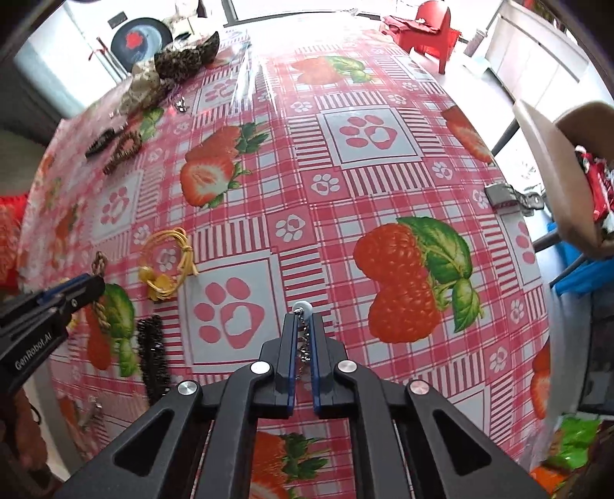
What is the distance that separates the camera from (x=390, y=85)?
190mm

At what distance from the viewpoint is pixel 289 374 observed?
0.070 m

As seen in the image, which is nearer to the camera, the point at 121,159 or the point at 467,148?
the point at 467,148

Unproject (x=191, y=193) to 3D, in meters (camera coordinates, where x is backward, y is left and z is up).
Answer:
(-0.174, 0.090, 0.057)

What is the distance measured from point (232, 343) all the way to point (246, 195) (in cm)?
10.4

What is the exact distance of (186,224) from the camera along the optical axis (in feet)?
0.546

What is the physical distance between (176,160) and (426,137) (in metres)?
0.231

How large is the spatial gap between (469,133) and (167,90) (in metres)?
0.391

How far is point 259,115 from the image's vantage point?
18.9 cm

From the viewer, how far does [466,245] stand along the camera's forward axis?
0.457 feet

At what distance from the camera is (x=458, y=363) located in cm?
11.9

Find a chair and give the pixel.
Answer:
(560,169)

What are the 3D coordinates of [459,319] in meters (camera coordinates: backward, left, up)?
(-0.127, -0.105, -0.038)

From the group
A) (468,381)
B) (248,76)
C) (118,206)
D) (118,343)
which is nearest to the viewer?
(468,381)

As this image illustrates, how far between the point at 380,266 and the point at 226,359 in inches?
4.49

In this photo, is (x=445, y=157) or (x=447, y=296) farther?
(x=445, y=157)

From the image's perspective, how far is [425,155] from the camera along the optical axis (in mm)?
161

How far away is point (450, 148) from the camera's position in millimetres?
163
